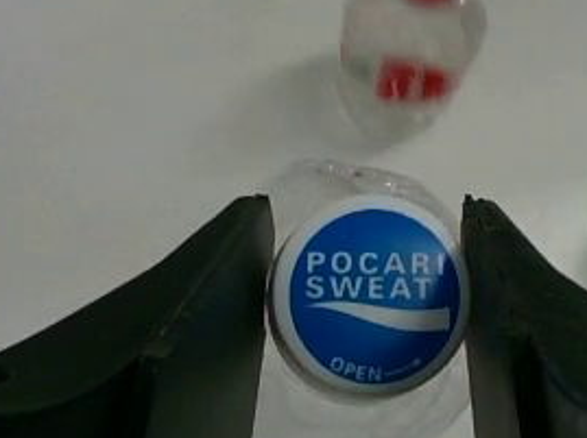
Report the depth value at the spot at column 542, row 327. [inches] Around 3.4 in.
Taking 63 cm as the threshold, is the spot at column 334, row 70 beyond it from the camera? no
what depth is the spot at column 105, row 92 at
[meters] Looks like 0.460 m.
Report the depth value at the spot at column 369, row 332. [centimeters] That's 12.6 cm.
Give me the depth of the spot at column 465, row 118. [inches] I'd estimate 17.8 in.
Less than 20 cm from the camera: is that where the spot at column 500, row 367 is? yes
